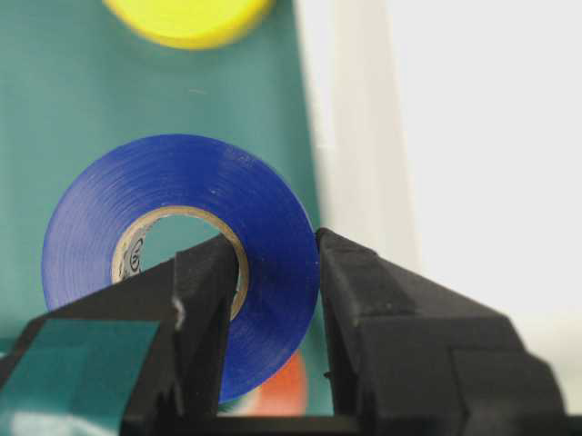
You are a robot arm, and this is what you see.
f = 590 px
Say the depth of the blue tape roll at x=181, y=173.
Depth: 14.9 centimeters.
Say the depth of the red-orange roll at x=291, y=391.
Depth: 24.3 centimeters.
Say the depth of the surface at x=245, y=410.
Depth: 24.6 centimeters.
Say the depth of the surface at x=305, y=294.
Depth: 14.5 centimeters.
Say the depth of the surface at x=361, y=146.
Depth: 25.3 centimeters.
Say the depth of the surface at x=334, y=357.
Depth: 13.0 centimeters.
